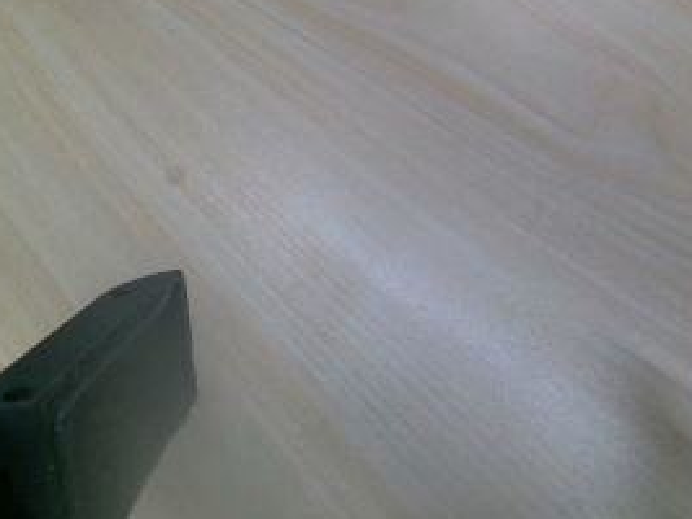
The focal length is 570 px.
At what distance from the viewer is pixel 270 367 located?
13.2 centimetres

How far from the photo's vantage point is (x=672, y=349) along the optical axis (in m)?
0.113

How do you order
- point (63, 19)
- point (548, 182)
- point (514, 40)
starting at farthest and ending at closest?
point (63, 19) > point (514, 40) > point (548, 182)

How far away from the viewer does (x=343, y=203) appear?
0.148 m

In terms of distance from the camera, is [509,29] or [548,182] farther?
[509,29]

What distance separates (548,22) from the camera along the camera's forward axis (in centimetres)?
16.0

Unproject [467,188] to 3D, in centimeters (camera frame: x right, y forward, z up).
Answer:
(3.1, 14.1, 1.8)

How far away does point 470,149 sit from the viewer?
0.147m

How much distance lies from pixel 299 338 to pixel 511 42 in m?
0.104

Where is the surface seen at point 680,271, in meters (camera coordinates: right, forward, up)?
(0.075, 0.119, -0.003)

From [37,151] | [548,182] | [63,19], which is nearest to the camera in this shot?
[548,182]

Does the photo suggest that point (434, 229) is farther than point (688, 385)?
Yes

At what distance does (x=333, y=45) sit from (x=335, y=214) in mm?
61

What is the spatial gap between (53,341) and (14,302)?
9.9cm

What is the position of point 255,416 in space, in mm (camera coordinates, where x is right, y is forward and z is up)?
(-20, 128, -35)

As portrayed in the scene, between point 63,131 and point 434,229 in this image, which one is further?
point 63,131

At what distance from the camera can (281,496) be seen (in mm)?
118

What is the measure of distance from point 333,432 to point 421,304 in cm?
3.4

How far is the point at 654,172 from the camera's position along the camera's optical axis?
0.431ft

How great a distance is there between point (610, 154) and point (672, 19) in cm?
5.1

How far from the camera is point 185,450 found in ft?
0.418

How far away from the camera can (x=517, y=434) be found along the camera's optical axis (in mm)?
113

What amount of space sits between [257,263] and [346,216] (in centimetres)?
2.5
